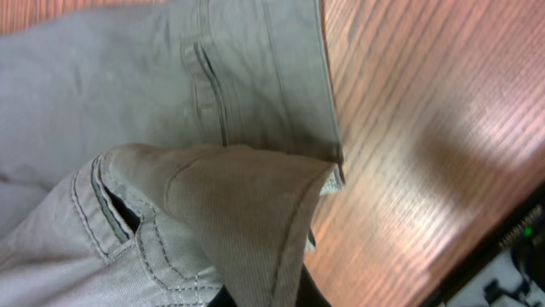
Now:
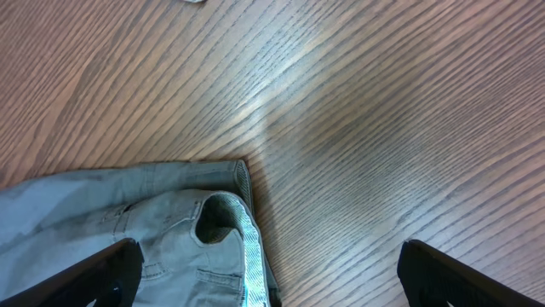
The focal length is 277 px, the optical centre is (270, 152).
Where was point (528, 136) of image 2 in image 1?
out of view
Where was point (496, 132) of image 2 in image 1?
out of view
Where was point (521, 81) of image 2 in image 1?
out of view
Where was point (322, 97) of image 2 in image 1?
out of view
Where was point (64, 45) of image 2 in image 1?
out of view
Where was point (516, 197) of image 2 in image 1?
out of view
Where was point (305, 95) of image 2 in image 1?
out of view
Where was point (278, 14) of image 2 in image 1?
out of view
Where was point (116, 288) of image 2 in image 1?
on the gripper
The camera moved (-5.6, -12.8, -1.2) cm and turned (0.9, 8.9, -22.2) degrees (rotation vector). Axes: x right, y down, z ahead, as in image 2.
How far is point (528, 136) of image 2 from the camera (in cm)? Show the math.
In image 1: out of view, so can't triangulate
Estimated depth ≈ 21.3 cm
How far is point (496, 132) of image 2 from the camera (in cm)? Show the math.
In image 1: out of view, so can't triangulate
Estimated depth ≈ 21.5 cm
